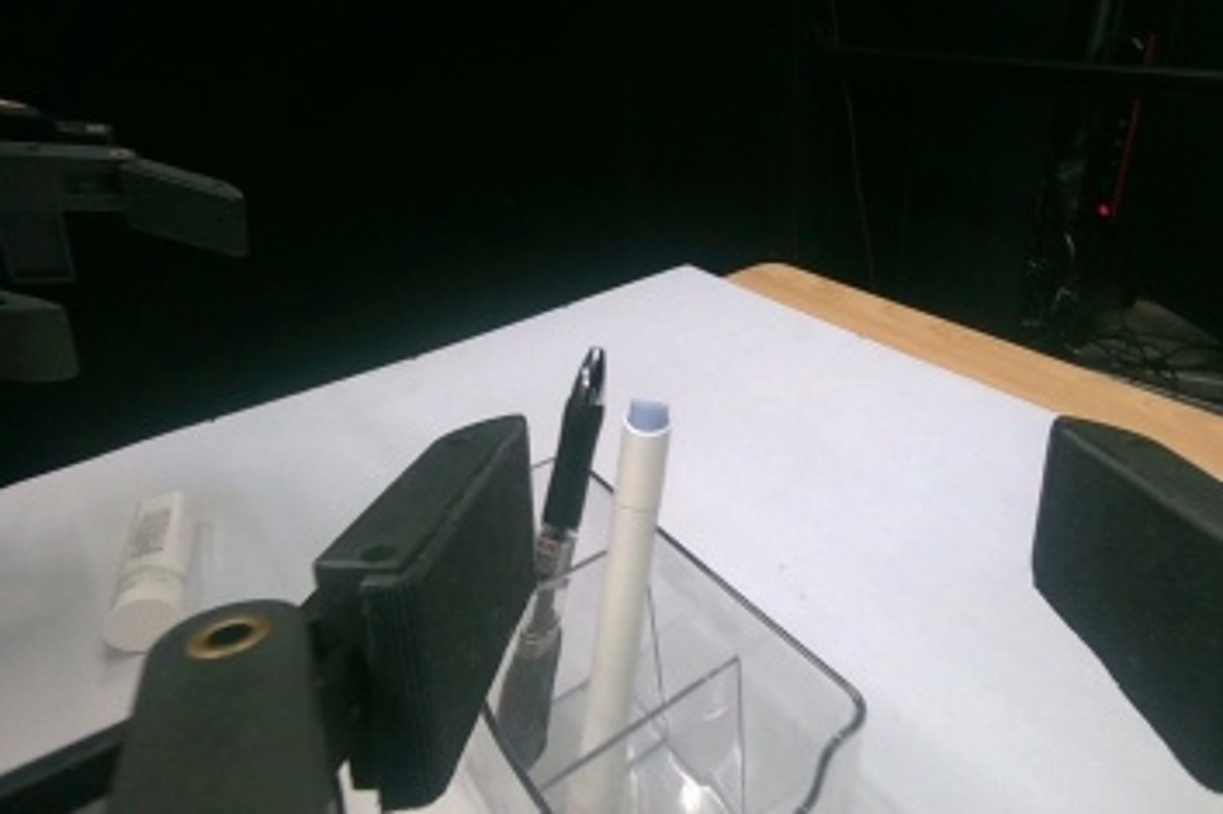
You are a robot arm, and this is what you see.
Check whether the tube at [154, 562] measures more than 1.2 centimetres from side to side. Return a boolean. true
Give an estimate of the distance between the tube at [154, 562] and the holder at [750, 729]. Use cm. 27.7 centimetres
